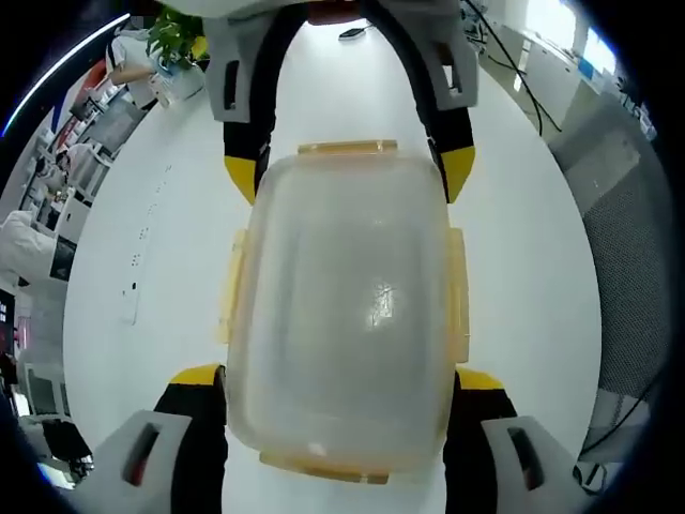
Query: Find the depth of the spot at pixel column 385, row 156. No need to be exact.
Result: 14 centimeters
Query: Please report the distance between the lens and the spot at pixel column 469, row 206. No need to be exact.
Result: 18 centimeters
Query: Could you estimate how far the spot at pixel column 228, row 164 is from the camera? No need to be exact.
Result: 11 centimeters
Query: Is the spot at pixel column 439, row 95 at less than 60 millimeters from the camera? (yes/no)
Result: No
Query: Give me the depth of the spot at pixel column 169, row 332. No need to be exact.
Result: 19 centimeters
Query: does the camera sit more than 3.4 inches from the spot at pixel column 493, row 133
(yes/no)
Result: Yes
